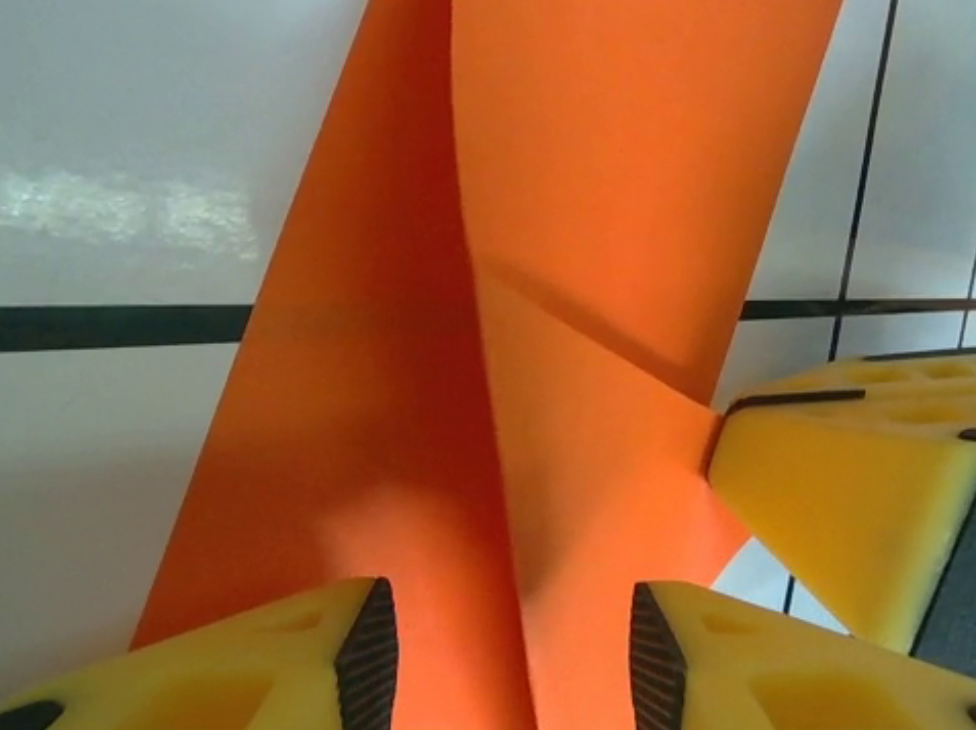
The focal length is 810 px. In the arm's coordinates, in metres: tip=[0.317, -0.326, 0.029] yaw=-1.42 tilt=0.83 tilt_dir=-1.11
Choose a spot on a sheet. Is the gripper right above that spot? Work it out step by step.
Sheet: at (547, 236)
Where the gripper would land: (417, 562)
Offset right in the image: about 0.025 m
Offset up in the image: about 0.040 m
Image right, in the arm's axes = (cos(yaw), sin(yaw)) = (cos(-1.42), sin(-1.42)) = (0.150, -0.989)
Image up, in the arm's axes = (-sin(yaw), cos(yaw)) = (0.989, 0.150)
Move = offset right * image right + offset up * image up = 0.025 * (0.150, -0.989) + 0.040 * (0.989, 0.150) = (0.043, -0.019) m
Target = tip + move = (0.317, -0.326) + (0.043, -0.019) = (0.360, -0.345) m
Length of the move = sqrt(0.043^2 + (-0.019)^2) = 0.047 m
Lined up (within 0.02 m)? 0.047 >= 0.02, so no
